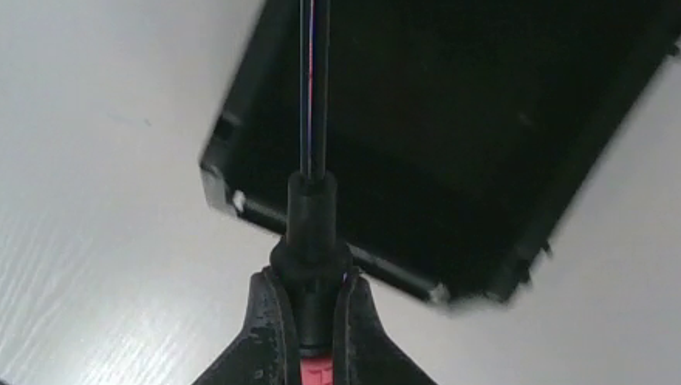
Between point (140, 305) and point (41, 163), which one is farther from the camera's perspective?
point (140, 305)

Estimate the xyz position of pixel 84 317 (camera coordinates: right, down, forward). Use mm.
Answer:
(-143, 70, 367)

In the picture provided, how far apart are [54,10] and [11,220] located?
11.8cm

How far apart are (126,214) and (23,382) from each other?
0.14m

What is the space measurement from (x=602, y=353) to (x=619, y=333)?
14 mm

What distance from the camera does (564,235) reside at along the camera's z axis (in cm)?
31.0

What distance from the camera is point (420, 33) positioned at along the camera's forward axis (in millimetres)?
278

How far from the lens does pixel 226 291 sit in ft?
1.14

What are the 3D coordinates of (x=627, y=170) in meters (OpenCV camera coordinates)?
(0.126, -0.009, 0.295)

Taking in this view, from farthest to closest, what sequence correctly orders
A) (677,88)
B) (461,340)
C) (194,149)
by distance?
(461,340) → (194,149) → (677,88)

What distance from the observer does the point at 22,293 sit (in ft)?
1.20

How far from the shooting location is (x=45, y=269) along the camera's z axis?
0.36m

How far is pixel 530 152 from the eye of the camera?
282mm

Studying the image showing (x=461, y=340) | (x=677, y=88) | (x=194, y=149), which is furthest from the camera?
(x=461, y=340)

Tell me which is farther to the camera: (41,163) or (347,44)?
(41,163)

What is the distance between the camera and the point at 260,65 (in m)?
0.24

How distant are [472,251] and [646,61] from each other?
0.10 meters

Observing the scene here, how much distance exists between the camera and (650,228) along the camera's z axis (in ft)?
1.00

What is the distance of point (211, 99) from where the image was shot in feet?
1.00

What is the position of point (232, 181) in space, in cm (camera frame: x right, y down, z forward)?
(-4.3, -0.4, 26.5)

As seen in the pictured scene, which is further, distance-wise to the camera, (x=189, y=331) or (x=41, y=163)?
(x=189, y=331)

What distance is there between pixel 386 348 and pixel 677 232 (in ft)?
0.82

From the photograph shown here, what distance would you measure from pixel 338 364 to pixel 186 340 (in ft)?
0.95
